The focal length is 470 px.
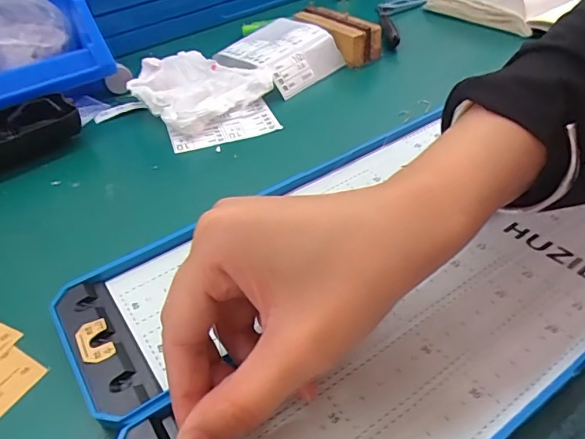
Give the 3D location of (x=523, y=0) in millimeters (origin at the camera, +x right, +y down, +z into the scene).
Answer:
(228, -216, 476)

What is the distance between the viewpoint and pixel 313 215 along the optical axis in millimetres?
174

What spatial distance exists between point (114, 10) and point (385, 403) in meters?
0.47

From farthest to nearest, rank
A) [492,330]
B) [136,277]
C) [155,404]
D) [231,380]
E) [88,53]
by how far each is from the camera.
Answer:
[88,53] → [136,277] → [492,330] → [155,404] → [231,380]

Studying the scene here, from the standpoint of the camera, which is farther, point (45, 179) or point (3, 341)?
point (45, 179)

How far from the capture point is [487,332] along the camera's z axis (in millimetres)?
215

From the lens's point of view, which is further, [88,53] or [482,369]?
[88,53]

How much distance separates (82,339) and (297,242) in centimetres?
12.0

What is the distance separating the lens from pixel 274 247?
0.16 metres

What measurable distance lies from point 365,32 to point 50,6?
28.4cm

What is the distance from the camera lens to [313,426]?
0.18 metres

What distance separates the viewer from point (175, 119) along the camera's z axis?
1.165ft

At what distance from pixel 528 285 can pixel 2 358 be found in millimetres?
257

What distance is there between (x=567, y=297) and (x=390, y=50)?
1.036 ft

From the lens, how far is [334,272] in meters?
0.16

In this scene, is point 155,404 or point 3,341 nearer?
point 155,404

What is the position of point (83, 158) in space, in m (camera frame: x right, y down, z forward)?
(-0.161, -0.047, 0.353)

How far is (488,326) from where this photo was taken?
0.22 m

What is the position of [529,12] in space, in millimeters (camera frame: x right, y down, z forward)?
(231, -202, 471)

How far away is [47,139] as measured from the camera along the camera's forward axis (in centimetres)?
34.6

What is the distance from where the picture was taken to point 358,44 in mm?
433

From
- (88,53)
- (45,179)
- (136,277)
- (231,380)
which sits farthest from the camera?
(88,53)

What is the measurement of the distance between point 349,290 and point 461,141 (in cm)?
8.1
